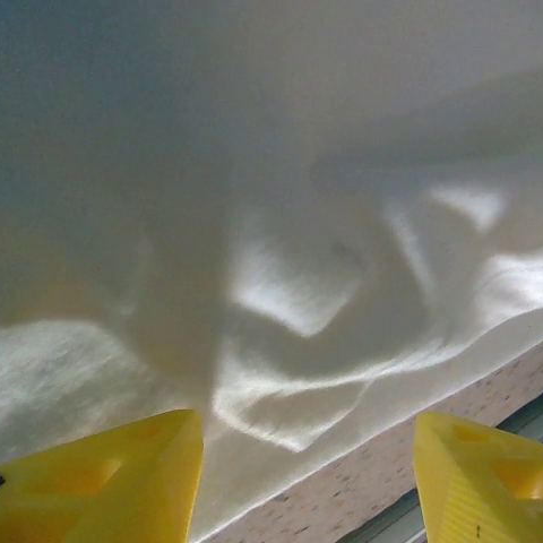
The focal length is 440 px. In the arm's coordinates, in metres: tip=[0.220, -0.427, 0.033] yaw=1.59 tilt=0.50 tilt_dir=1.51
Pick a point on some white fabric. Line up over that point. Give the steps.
White fabric: at (372, 146)
Going straight down, the gripper lands at: (298, 420)
Offset right in the image ≈ 0.024 m
Offset up in the image ≈ 0.055 m
Image right, in the arm's axes = (cos(yaw), sin(yaw)) = (cos(1.59), sin(1.59)) = (-0.019, 1.000)
Image up, in the arm's axes = (-sin(yaw), cos(yaw)) = (-1.000, -0.019)
Move = offset right · image right + offset up · image up = 0.024 · (-0.019, 1.000) + 0.055 · (-1.000, -0.019) = (-0.055, 0.023) m
Goal = tip + move = (0.220, -0.427) + (-0.055, 0.023) = (0.165, -0.404) m
Distance to move = √((-0.055)² + 0.023²) = 0.060 m
Lined up before the move (within 0.02 m)? 0.060 ≥ 0.02, so no
